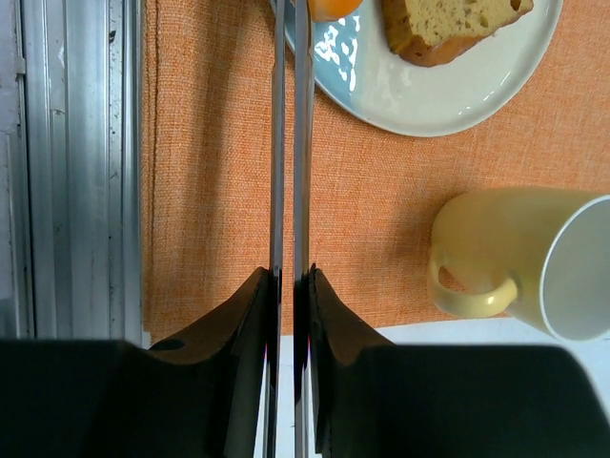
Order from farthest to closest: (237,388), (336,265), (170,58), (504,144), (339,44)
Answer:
(504,144) → (336,265) → (339,44) → (170,58) → (237,388)

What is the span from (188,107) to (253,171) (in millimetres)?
50

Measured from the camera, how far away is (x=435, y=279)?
0.210 metres

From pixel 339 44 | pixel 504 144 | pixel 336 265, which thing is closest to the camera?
pixel 339 44

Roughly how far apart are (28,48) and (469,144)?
0.275 meters

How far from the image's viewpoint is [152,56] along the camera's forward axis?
19.5cm

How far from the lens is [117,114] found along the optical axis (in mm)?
215

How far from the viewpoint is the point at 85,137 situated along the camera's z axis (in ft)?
0.695

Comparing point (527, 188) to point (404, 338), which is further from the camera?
point (404, 338)

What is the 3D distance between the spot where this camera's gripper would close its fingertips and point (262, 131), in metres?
0.108

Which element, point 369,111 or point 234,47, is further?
point 369,111

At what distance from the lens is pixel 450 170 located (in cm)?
26.7

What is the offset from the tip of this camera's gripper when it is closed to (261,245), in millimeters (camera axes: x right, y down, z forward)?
(-21, -10, 84)

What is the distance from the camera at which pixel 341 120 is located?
0.769 ft

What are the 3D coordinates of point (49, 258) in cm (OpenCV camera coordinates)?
(-15.2, 1.4, 21.8)

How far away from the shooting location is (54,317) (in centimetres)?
22.6

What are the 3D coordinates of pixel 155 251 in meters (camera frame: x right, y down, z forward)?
(-0.085, 0.010, 0.212)

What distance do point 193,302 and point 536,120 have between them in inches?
10.97

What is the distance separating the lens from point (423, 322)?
287mm

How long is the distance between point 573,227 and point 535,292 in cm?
7.4

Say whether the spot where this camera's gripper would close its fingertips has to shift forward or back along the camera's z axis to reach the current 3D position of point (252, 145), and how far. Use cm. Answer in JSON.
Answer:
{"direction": "forward", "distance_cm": 7.2}

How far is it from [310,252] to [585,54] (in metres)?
0.256

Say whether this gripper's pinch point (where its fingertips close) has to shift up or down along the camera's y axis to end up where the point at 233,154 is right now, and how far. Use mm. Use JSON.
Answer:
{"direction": "up", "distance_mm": 64}

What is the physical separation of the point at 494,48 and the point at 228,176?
19.8cm

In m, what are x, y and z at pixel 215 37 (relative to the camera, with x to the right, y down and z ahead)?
(-0.049, -0.108, 0.202)

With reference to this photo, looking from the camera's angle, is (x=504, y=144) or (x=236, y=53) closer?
(x=236, y=53)

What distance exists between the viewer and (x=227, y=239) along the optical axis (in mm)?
225
